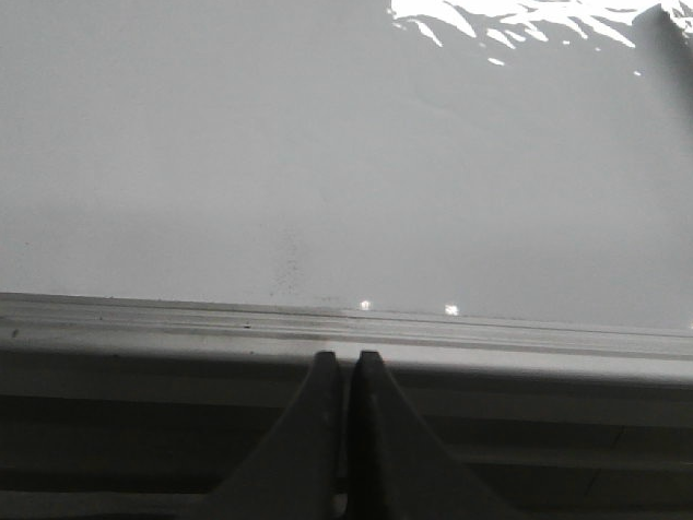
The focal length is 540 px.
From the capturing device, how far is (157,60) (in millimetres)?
201

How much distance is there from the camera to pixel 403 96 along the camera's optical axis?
20.3cm

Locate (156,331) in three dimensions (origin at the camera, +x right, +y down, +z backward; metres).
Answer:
(-0.067, 0.025, -0.194)

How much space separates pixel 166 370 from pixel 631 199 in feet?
0.599

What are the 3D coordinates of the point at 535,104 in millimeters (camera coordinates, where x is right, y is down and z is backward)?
(73, -61, -208)

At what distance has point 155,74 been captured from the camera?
201 millimetres

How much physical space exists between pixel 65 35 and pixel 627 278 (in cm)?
22.8

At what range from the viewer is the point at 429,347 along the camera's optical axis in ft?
0.630

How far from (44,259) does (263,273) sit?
0.259 ft

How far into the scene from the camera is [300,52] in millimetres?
203

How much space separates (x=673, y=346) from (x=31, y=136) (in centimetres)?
24.6

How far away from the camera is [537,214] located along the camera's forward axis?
0.201 m

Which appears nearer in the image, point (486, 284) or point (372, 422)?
point (372, 422)

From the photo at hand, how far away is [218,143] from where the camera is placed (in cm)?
20.0

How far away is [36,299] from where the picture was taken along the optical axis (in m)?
0.193

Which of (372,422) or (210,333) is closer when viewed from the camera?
(372,422)

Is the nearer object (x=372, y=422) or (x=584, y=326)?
(x=372, y=422)

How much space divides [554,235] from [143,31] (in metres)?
0.172

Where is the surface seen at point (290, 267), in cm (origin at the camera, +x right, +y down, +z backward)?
(-2.1, 0.3, -19.9)

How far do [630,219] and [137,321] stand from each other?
184 mm

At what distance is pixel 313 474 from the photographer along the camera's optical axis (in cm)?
7.2
